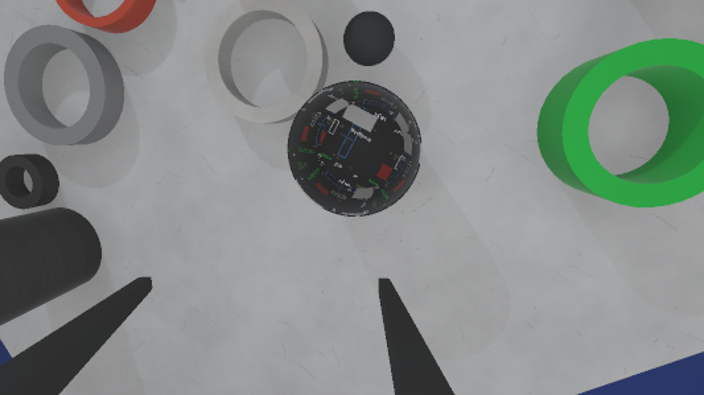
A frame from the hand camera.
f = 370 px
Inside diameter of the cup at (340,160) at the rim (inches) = 4
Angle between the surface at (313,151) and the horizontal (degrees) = 73
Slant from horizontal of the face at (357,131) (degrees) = 0
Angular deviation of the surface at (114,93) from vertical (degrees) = 0
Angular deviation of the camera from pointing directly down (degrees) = 12
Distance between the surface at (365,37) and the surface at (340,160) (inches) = 4
